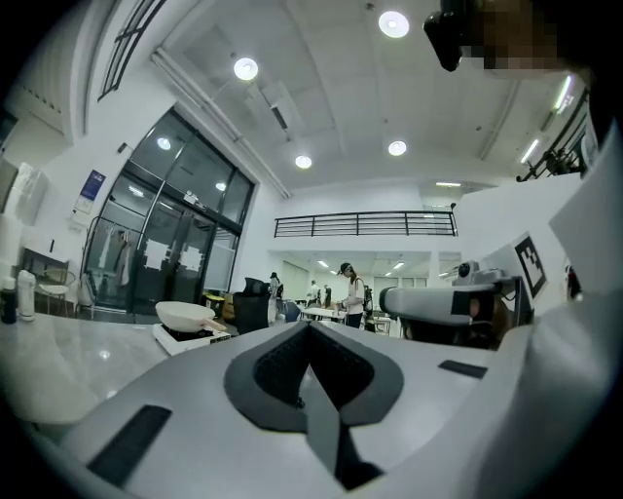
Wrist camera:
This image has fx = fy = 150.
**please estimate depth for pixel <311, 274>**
around 830.0 cm

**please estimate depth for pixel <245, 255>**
around 431.9 cm

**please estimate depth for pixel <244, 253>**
around 427.7 cm

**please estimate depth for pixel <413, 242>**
around 380.5 cm

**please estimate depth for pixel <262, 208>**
around 499.6 cm

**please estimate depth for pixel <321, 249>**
around 469.7 cm

